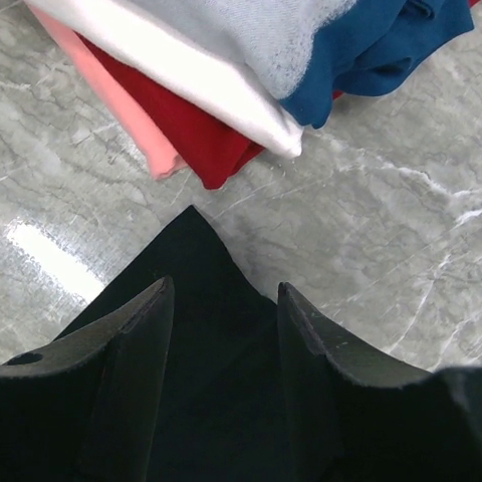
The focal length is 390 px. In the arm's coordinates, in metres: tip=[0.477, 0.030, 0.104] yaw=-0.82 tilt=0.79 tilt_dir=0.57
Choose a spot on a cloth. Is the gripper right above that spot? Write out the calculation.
Cloth: at (223, 87)
Spot straight below the gripper: (206, 257)
Gap right in the picture ≈ 0.002 m
Gap up in the picture ≈ 0.080 m
Picture right, in the arm's axes = (cos(yaw), sin(yaw)) = (cos(-0.82), sin(-0.82)) = (0.682, -0.731)
Picture up, in the arm's axes = (-sin(yaw), cos(yaw)) = (0.731, 0.682)
Move = gap right * picture right + gap up * picture up = 0.002 * (0.682, -0.731) + 0.080 * (0.731, 0.682) = (0.060, 0.053) m
New position = tip + move = (0.477, 0.030) + (0.060, 0.053) = (0.537, 0.083) m
Distance to move = sqrt(0.060^2 + 0.053^2) = 0.080 m
Lined up (within 0.02 m)? 0.080 >= 0.02, so no
